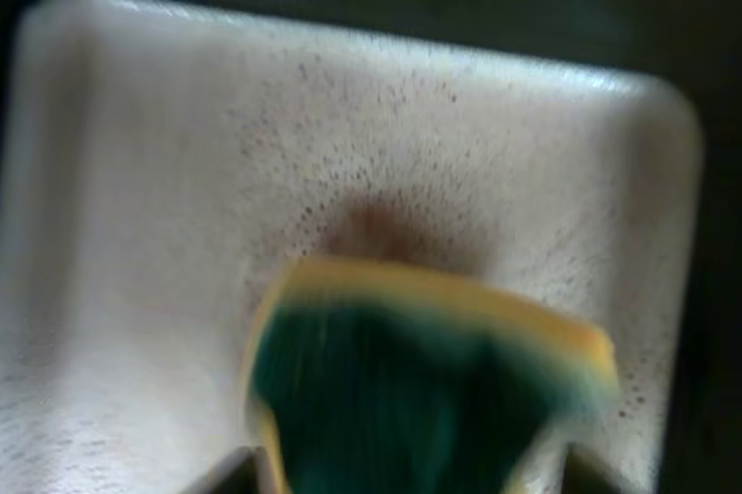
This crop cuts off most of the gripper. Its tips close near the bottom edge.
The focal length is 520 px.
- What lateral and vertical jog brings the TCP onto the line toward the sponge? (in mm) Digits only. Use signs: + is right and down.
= 1, -13
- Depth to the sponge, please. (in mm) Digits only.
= 101
